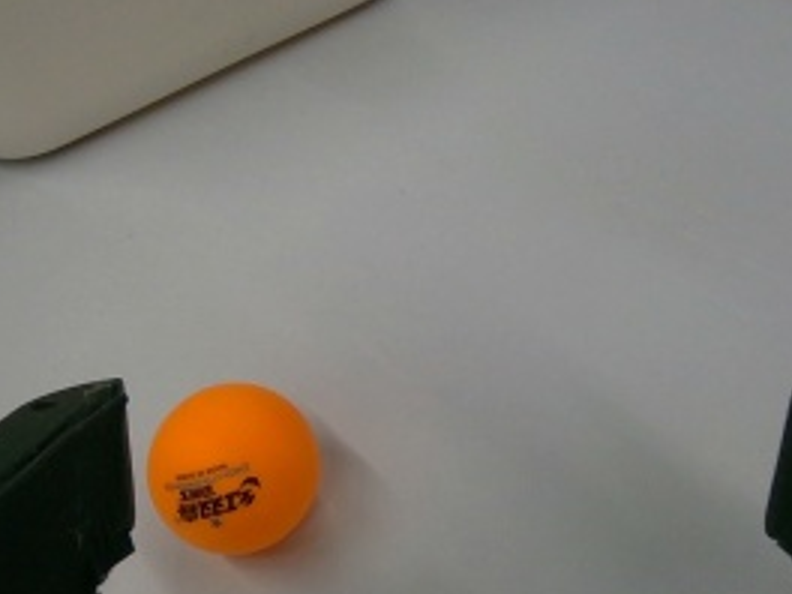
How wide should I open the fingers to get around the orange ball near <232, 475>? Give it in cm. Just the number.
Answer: 4
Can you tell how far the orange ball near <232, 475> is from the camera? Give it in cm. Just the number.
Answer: 14
